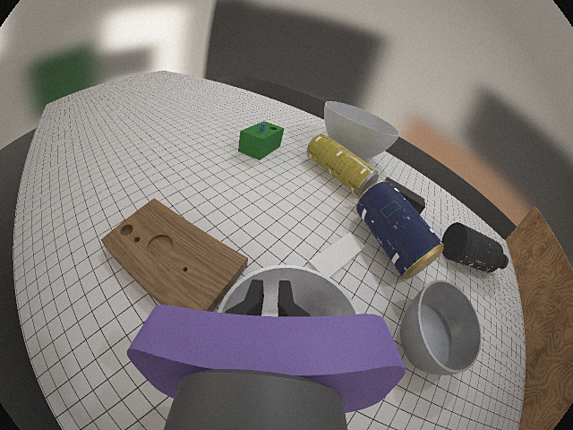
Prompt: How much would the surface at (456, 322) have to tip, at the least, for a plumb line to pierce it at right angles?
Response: 70 degrees.

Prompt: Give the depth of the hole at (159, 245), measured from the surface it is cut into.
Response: 4 millimeters.

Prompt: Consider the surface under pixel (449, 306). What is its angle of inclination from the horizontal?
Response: 73 degrees.

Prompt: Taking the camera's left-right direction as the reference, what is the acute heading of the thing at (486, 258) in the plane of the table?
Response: 12 degrees.

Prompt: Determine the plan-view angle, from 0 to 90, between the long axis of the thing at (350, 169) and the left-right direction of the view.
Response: 53 degrees.

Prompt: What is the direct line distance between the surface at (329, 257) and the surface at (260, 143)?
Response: 214 millimeters.

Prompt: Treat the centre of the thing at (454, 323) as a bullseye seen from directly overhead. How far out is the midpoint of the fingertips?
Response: 189 millimeters.

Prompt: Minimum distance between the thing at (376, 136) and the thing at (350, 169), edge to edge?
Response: 27 millimeters.

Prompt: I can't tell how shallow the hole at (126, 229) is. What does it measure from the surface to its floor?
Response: 6 millimeters.

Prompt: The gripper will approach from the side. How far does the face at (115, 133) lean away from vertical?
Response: 90 degrees.

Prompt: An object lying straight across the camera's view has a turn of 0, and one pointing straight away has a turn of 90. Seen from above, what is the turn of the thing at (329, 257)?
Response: 40 degrees.

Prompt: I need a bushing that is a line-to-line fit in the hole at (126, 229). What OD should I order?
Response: 16 millimeters.

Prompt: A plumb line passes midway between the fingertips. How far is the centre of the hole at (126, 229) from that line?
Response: 163 millimeters.

